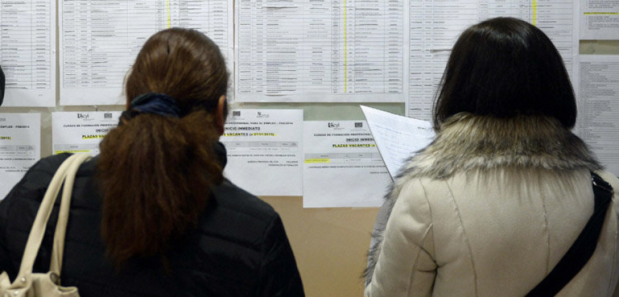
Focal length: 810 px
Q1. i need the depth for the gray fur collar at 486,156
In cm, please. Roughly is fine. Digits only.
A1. 132

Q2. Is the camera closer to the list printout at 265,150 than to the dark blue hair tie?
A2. no

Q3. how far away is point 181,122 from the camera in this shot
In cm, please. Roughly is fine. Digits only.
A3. 122

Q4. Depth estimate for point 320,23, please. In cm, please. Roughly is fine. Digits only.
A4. 200

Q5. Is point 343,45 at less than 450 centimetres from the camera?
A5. yes

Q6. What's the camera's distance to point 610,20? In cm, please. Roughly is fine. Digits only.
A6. 201

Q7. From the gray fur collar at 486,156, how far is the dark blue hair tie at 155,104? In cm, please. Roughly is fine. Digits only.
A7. 54

